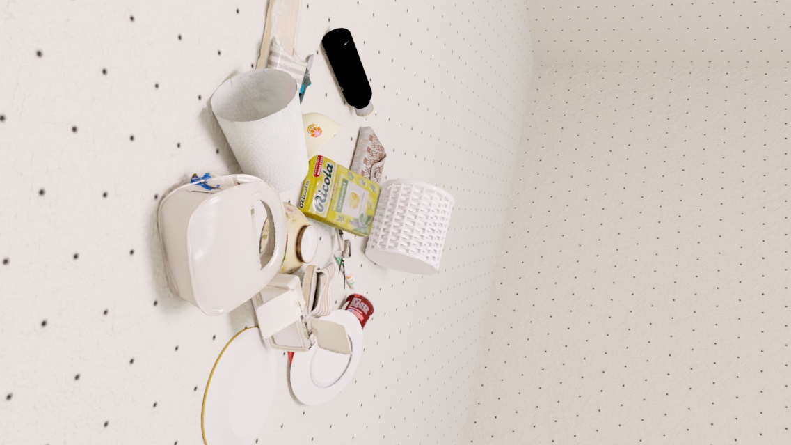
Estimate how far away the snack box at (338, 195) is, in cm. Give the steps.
Opposite edges: (303, 181), (375, 210)
Real size ≈ 15.8 cm
Size in pixels = √((375 - 303)² + (210 - 181)²) = 78 px
Focal length ≈ 640 px
Distance from the camera = focal length · real size / size in pixels = 640 · 15.8 / 78 = 129.6 cm
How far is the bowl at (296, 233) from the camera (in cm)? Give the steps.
Opposite edges: (267, 218), (308, 263)
Real size ≈ 11.3 cm
Size in pixels = √((308 - 267)² + (263 - 218)²) = 61 px
Distance from the camera = focal length · real size / size in pixels = 640 · 11.3 / 61 = 118.6 cm
